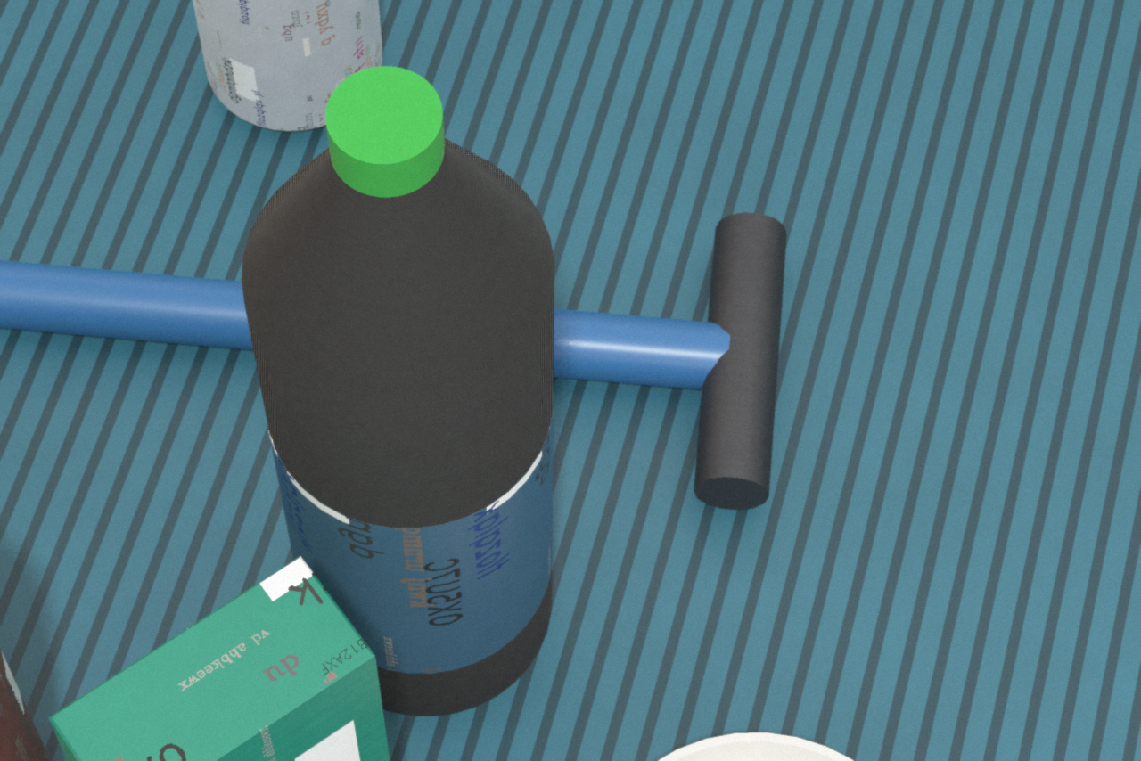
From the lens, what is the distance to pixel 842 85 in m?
1.087

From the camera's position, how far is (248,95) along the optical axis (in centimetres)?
105.2

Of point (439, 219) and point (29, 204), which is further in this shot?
point (29, 204)

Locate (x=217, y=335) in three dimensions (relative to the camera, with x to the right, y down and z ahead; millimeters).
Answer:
(-129, -16, 1012)

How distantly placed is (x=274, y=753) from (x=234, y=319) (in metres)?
0.252

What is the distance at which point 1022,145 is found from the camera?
1.075 metres

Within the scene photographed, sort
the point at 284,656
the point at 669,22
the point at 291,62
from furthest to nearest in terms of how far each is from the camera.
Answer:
the point at 669,22 → the point at 291,62 → the point at 284,656

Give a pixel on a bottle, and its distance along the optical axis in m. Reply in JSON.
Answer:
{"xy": [412, 392], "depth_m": 0.754}

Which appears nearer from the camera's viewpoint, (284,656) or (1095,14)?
(284,656)

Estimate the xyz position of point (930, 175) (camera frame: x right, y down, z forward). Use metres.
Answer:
(0.139, -0.079, 1.068)

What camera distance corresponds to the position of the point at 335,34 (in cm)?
102.3

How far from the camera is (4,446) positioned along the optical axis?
1.009 meters

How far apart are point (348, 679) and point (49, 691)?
21.4 cm

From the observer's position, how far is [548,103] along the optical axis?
1082 mm

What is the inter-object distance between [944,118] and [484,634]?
1.004ft

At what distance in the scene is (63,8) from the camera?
43.34 inches

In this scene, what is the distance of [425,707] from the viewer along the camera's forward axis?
37.57 inches

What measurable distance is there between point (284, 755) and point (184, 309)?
25.4 centimetres
